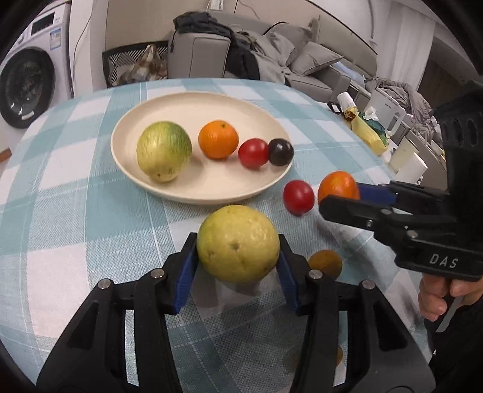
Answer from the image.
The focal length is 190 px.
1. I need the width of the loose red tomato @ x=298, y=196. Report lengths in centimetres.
3.0 cm
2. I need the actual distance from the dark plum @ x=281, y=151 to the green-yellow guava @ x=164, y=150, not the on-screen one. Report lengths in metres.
0.101 m
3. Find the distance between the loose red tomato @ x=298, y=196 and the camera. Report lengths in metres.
0.154 m
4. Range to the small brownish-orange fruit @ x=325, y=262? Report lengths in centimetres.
11.4 cm
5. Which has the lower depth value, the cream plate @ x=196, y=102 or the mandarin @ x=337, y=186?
the mandarin
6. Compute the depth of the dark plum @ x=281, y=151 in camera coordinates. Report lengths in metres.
0.165 m
